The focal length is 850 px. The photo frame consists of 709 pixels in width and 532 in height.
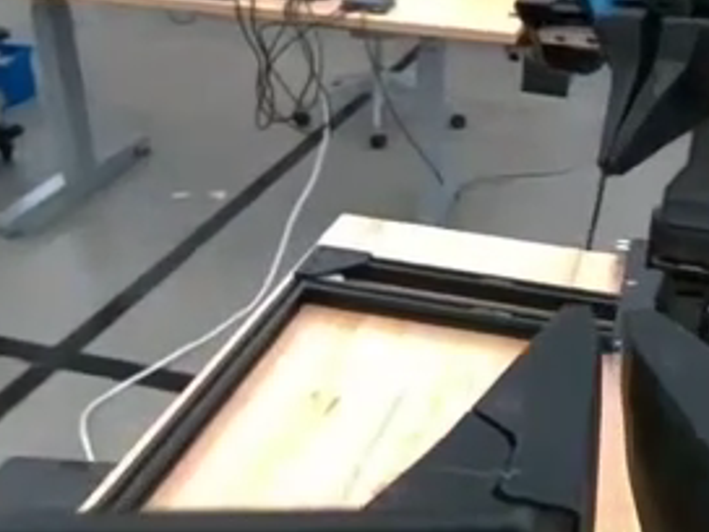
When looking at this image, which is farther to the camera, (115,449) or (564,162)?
(564,162)

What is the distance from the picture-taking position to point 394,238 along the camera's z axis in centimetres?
95.2

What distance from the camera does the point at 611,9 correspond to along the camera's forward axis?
394 mm

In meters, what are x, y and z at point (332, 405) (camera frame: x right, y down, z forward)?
(-0.014, 0.114, 0.724)

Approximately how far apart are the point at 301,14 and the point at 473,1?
18.77 inches

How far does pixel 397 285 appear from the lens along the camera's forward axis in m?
0.864

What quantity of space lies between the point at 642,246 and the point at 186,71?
142.32 inches

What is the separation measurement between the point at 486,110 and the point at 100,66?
186.9 centimetres

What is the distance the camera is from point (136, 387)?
86.41 inches

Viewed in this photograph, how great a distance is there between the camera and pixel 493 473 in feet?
0.213

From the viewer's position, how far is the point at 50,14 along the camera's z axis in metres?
2.806

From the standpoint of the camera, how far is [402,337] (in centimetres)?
80.2

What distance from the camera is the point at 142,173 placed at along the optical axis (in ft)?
10.632

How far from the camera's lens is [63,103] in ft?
9.730

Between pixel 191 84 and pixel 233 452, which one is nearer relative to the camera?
pixel 233 452

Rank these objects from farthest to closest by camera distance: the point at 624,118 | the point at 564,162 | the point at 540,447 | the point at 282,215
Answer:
the point at 564,162, the point at 282,215, the point at 624,118, the point at 540,447

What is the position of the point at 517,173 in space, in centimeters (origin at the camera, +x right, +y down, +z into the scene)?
(61.5, -34.8, 313.3)

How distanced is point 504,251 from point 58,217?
2321 millimetres

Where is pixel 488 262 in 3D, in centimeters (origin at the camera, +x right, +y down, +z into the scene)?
(14.5, -0.4, 90.0)

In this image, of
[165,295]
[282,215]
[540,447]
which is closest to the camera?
[540,447]

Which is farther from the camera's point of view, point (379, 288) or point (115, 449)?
point (115, 449)

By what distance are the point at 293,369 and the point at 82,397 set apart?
60.29 inches

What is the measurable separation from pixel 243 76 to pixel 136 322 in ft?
6.469
